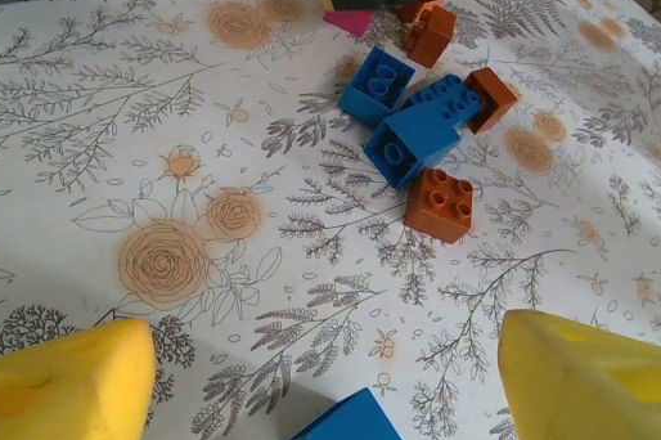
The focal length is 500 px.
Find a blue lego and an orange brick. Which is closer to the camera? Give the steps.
Blue lego: at (373, 94), depth ≈ 30.7 cm
Orange brick: at (431, 36), depth ≈ 35.4 cm
Depths: 30.7 < 35.4
Closer: blue lego
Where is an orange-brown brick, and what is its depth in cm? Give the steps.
Position in the image: (439, 203)
Endpoints: (409, 192), (471, 218)
Size in the image = sqrt((471 - 409)^2 + (218 - 192)^2) = 67 px
Actual size ≈ 3.6 cm
Distance from the camera = focal length * actual size / size in the image = 500 * 3.6 / 67 = 26.9 cm
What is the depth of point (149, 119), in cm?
26.8
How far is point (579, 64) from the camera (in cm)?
44.9
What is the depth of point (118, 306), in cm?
21.0
